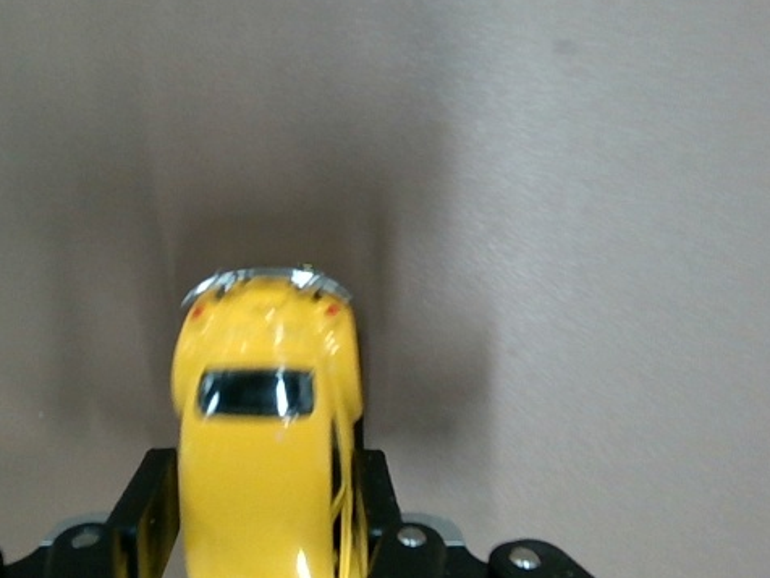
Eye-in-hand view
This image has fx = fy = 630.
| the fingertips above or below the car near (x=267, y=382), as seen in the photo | below |
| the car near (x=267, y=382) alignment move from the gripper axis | right: 0.00 metres / up: 0.03 metres |
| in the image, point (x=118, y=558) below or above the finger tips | below |
